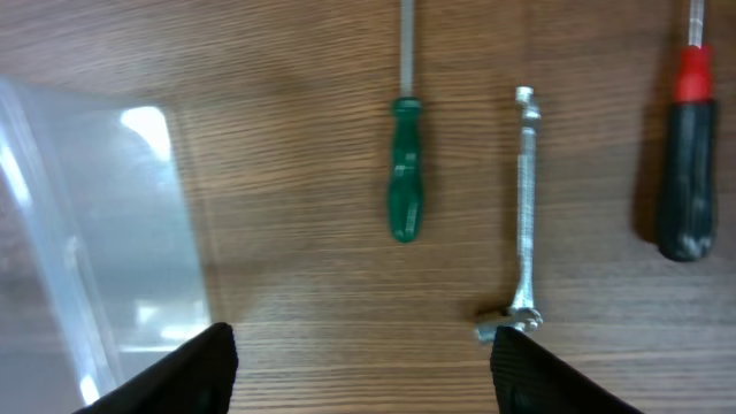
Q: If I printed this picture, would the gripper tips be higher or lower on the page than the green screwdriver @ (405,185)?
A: lower
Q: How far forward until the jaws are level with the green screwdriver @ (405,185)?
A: ~101 millimetres
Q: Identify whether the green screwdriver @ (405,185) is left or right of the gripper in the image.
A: right
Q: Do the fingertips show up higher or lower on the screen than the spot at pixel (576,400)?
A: higher
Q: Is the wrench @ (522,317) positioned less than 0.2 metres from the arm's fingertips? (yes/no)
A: yes
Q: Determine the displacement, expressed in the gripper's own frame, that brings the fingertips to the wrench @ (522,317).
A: right by 88 millimetres, then down by 73 millimetres, then forward by 93 millimetres
